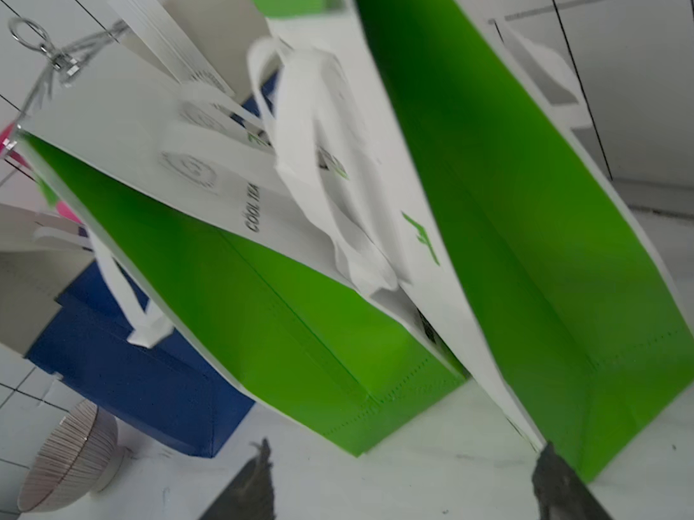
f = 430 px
Q1. Does the bag near (x=21, y=267) appear on the left or right relative to the tool tip? Reply in plain English.
A1. Pretty sure it's left.

Q2. to point at the white handle near (x=305, y=100) how must the gripper move in left right and up down
Answer in cm. Reply in plain English.
A2. Needs 3.0 centimeters left and 6.6 centimeters up to point at the white handle near (x=305, y=100).

Q3. Looking down the gripper's axis, how far ahead of the tips is the bag near (x=21, y=267), in cm? Reply in plain English.
A3. Approx. 19.8 centimeters.

Q4. The white handle near (x=305, y=100) is how far from the camera, in cm? Reply in plain English.
A4. Roughly 12.4 centimeters from the viewpoint.

